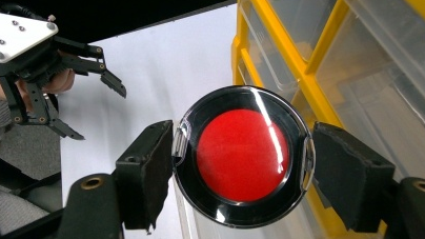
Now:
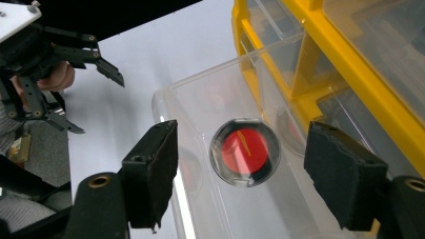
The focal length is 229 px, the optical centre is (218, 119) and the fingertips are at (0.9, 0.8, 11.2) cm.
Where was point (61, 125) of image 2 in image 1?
[63, 132]
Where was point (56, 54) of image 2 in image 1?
[63, 63]
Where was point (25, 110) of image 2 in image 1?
[29, 114]
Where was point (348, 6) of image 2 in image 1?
[335, 75]
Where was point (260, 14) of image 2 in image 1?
[256, 46]
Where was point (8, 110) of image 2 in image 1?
[14, 115]
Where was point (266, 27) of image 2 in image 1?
[262, 59]
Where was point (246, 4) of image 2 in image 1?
[247, 37]
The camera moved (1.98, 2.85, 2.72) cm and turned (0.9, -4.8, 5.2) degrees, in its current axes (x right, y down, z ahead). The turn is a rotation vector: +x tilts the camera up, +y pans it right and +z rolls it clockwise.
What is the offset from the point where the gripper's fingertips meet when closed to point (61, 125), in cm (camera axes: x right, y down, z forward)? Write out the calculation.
Same point in image 1: (63, 132)
Lens distortion: small
With the camera's turn undone = (63, 132) rotated by (-0.9, 4.8, -5.2) degrees = (91, 147)
Disparity in x = 91 − 61 = 30 px
Pixels from centre = 91 − 218 = -127 px
Depth = (focal length × move right − pixels from centre × move ahead) ÷ disparity = (229 × 1.98 − (-127) × 2.72) ÷ 30 = (453.42 − (-345.44)) ÷ 30 = 798.86 ÷ 30 = 26.6 cm
Right of the camera ≈ -18.5 cm
Down from the camera ≈ 0.7 cm
Offset = (right, down, depth) − fingertips = (-18.5, 0.7, 26.6) − (0.9, 0.8, 11.2) = (-19.4, -0.1, 15.4) cm
Between the fingers? no
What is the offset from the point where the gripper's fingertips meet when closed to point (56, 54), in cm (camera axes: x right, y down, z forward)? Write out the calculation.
Same point in image 1: (63, 63)
Lens distortion: small
With the camera's turn undone = (63, 63) rotated by (-0.9, 4.8, -5.2) degrees = (86, 82)
Disparity in x = 86 − 56 = 30 px
Pixels from centre = 86 − 218 = -132 px
Depth = (focal length × move right − pixels from centre × move ahead) ÷ disparity = (229 × 1.98 − (-132) × 2.72) ÷ 30 = (453.42 − (-359.04)) ÷ 30 = 812.46 ÷ 30 = 27.1 cm
Right of the camera ≈ -19.5 cm
Down from the camera ≈ -7.9 cm
Offset = (right, down, depth) − fingertips = (-19.5, -7.9, 27.1) − (0.9, 0.8, 11.2) = (-20.4, -8.7, 15.9) cm
Between the fingers? no
